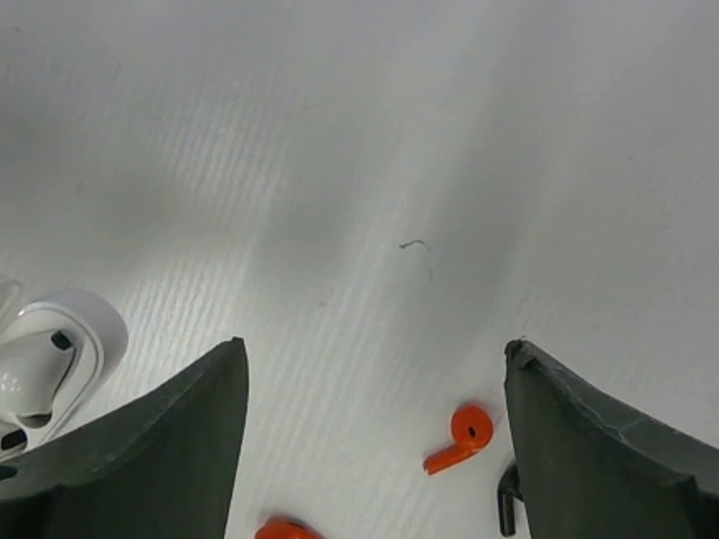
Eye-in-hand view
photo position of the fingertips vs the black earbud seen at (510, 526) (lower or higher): Higher.
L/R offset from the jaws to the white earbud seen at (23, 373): 0.06 meters left.
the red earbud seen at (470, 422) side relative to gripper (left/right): Right.
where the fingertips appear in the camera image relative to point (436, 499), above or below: Above.
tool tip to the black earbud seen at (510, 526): 0.13 meters.
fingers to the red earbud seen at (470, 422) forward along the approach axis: 0.03 meters.
